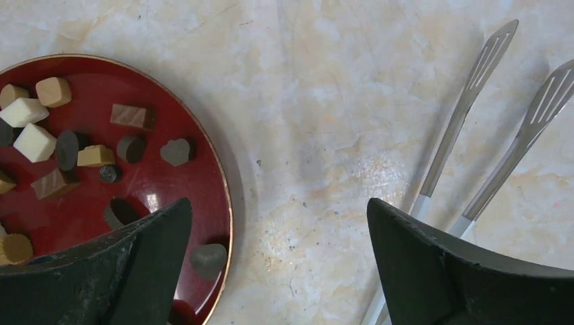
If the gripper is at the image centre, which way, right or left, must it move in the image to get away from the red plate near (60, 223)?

Right

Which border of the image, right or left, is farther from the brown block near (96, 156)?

Right

